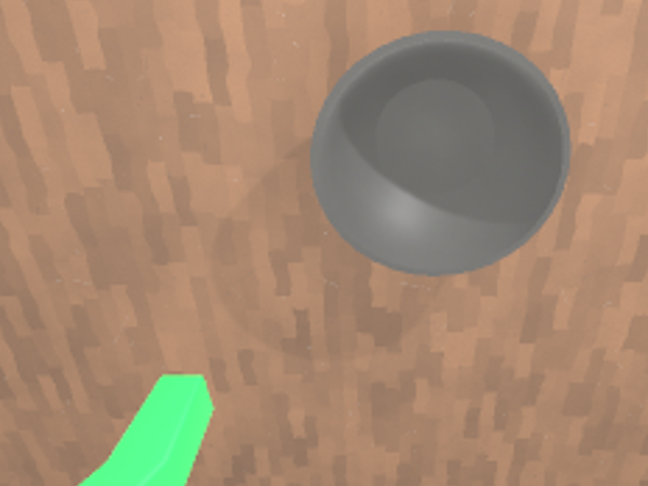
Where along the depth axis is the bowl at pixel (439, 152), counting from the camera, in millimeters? 230 millimetres.
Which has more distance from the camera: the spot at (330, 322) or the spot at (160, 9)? The spot at (330, 322).
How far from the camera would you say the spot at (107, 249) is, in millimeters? 285 millimetres.
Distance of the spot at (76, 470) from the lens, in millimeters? 382 millimetres.
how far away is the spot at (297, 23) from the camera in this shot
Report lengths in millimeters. 215 millimetres.
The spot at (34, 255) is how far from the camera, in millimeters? 292 millimetres.
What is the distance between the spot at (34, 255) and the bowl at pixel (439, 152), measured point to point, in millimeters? 212 millimetres.
